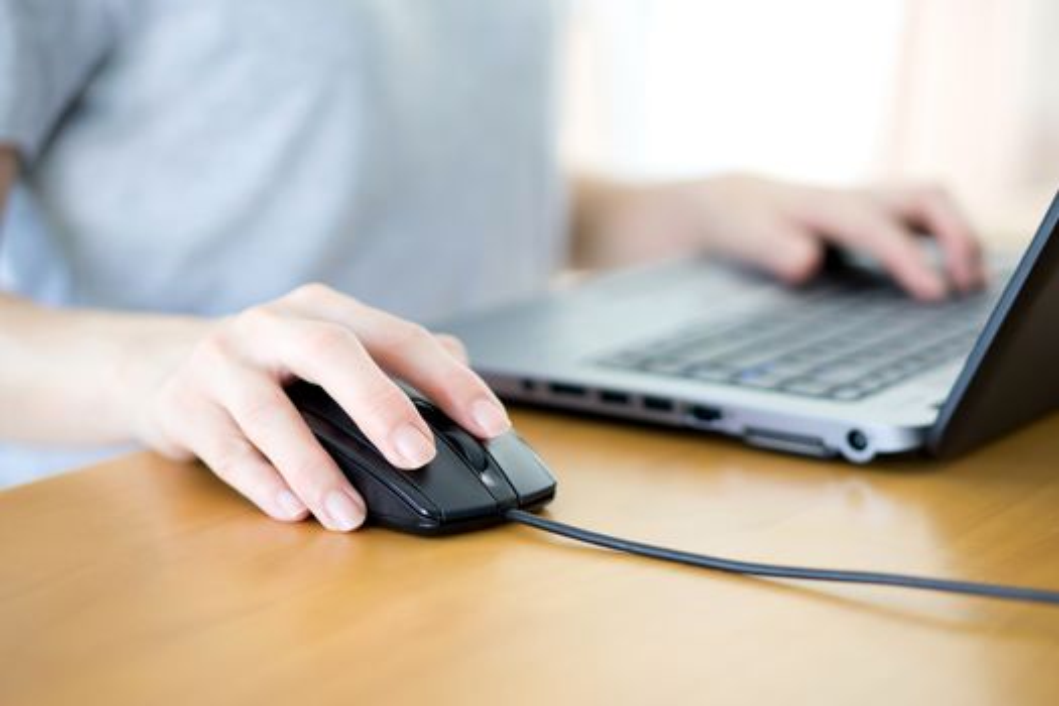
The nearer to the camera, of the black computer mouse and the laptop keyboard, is the black computer mouse.
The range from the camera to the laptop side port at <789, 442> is 86 cm.
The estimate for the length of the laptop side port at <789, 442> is 4 cm.
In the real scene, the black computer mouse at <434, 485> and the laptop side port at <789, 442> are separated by 16 cm, point to point.
